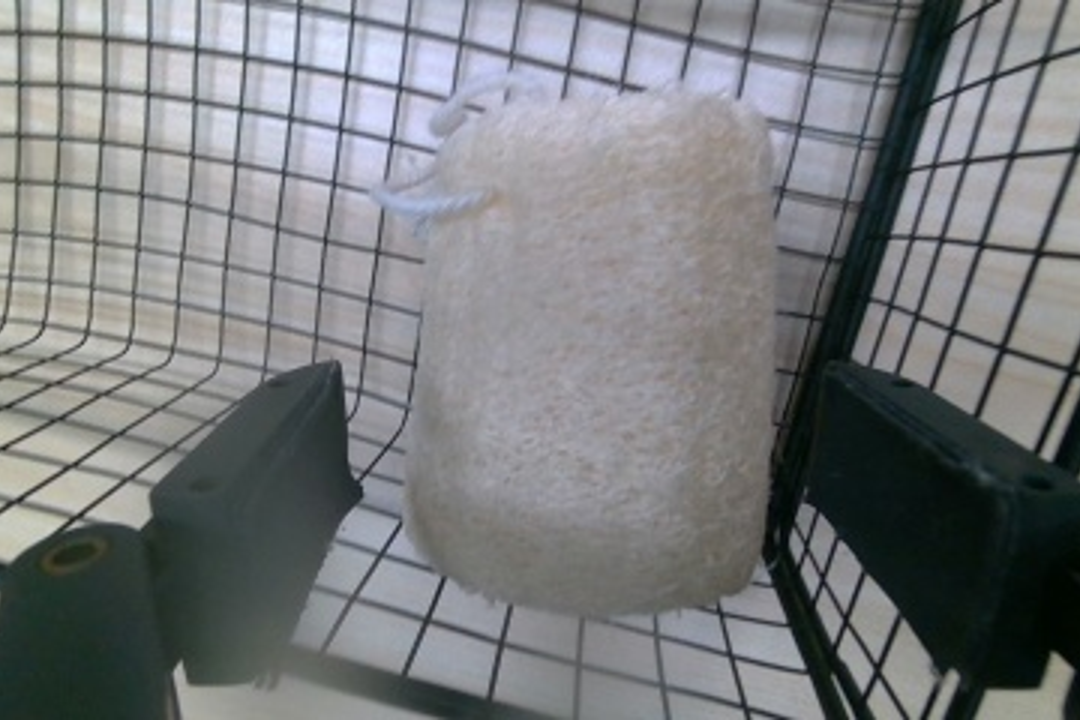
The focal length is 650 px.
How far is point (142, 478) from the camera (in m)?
0.188
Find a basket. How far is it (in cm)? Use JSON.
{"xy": [148, 253], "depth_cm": 17.3}
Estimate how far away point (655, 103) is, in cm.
9.2
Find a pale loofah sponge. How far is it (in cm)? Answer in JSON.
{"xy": [589, 457], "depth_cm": 9.6}
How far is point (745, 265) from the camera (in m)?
0.098
